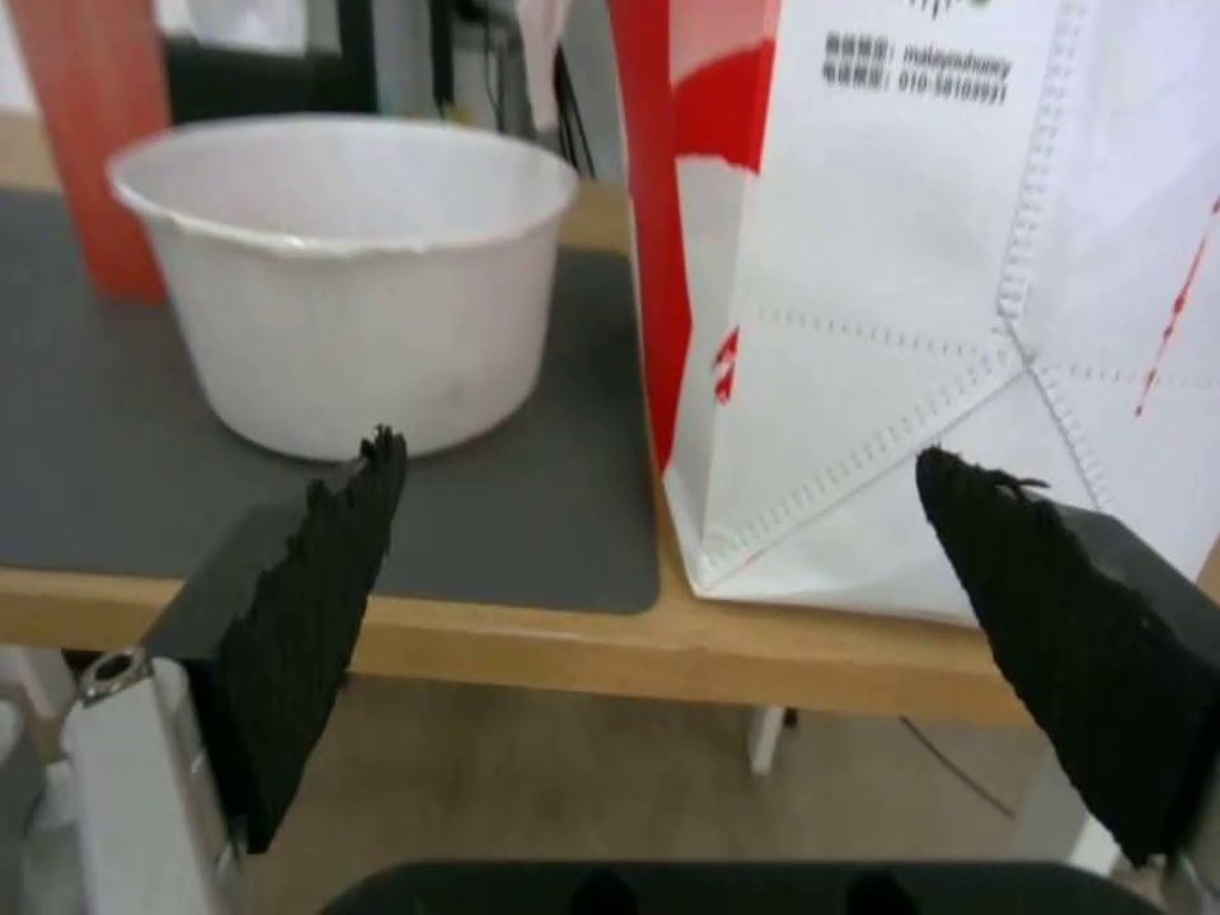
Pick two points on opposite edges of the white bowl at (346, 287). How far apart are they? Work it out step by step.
Real size ~ 18.0 cm
Edge pixels: (167, 287), (552, 287)
Size in the image = 552 - 167 = 385 px
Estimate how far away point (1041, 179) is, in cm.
19.9
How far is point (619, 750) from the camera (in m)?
1.150
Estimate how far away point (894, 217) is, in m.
0.209
